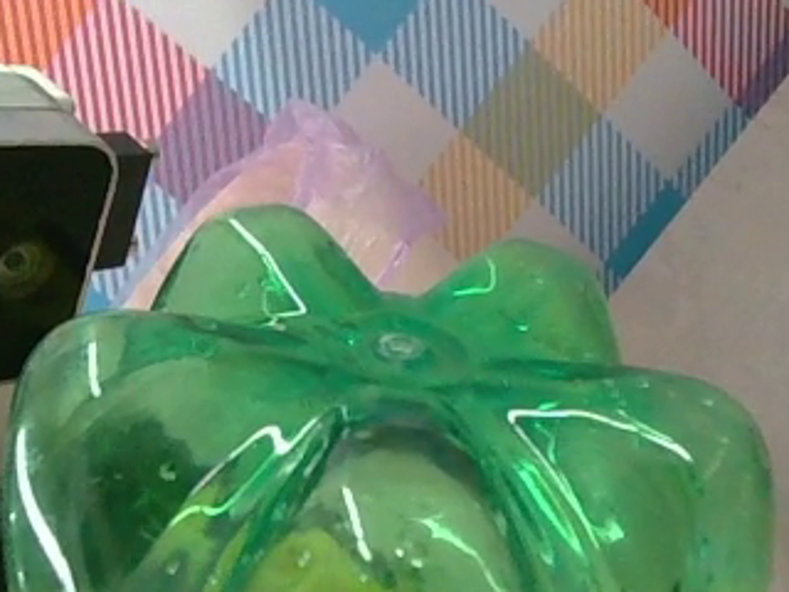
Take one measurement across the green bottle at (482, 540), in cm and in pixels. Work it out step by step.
Actual size ≈ 5.2 cm
Opposite edges: (6, 540), (770, 540)
Size in the image = 770 − 6 = 764 px
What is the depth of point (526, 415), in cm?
6.7
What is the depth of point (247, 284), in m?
0.084
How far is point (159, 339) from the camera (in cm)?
7.2
